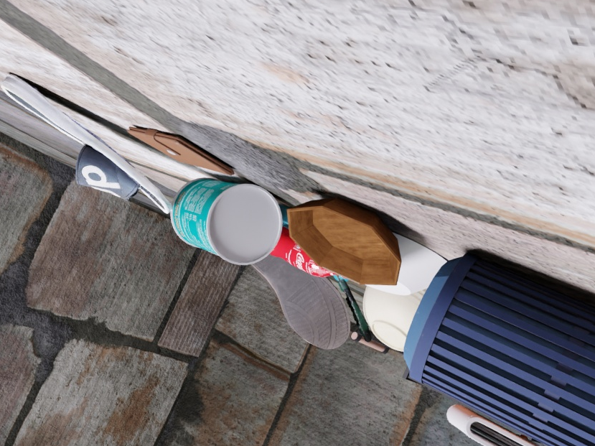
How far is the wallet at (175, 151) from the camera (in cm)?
77.1
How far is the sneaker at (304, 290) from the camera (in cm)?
104.0
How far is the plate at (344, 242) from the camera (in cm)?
66.6
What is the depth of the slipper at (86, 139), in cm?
86.5
